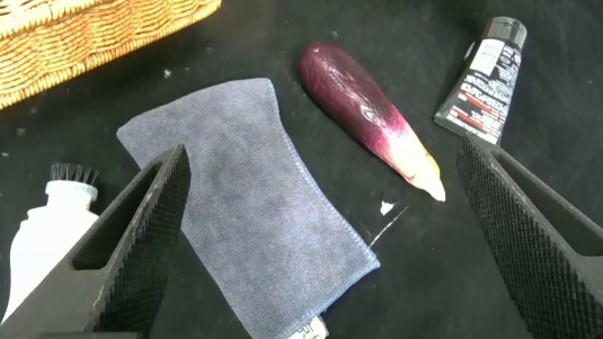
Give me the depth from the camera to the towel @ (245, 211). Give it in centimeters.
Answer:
Depth: 23.7 centimeters.
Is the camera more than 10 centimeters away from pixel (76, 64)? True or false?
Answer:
true
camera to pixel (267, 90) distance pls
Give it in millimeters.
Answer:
That's 280 millimeters.
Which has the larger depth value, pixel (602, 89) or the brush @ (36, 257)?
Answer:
Pixel (602, 89) is the farther one.
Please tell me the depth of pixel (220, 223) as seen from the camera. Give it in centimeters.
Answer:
That's 22.8 centimeters.
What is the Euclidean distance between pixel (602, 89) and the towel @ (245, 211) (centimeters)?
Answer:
They're about 47.9 centimeters apart.
